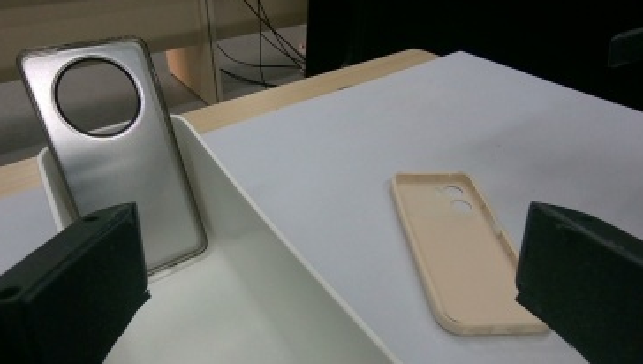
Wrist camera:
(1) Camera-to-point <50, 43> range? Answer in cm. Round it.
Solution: The estimated depth of point <50, 43> from the camera is 131 cm.
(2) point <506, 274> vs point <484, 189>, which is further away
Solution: Between point <506, 274> and point <484, 189>, the more distant from the lens is point <484, 189>.
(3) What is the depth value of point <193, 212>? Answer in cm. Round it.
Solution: Along the camera's viewing axis, point <193, 212> is 29 cm out.
